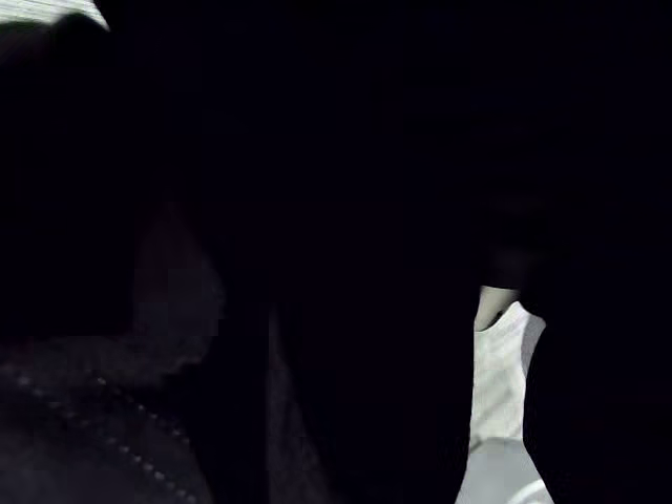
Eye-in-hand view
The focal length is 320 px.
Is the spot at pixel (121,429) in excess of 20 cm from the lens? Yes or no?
No.
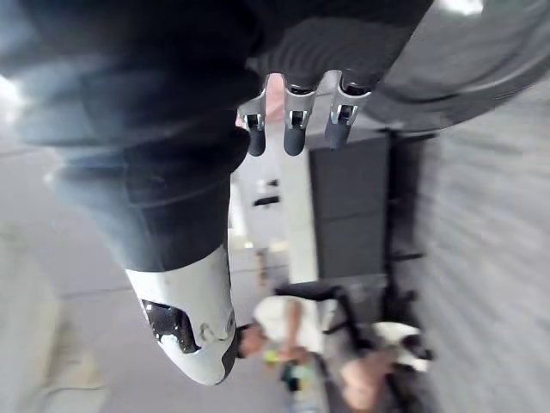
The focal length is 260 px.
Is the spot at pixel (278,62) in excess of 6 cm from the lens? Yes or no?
Yes.
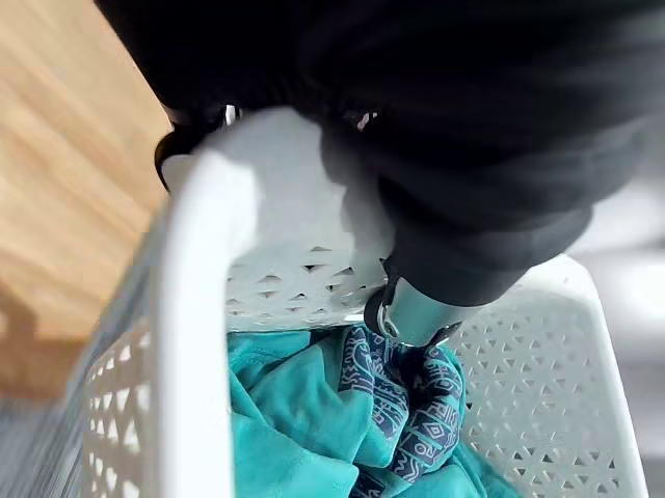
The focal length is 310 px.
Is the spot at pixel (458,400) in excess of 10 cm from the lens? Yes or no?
Yes.
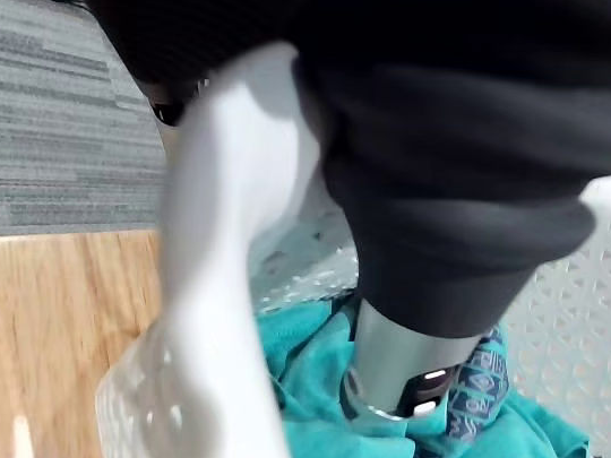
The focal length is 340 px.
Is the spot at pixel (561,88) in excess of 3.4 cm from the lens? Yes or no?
Yes.
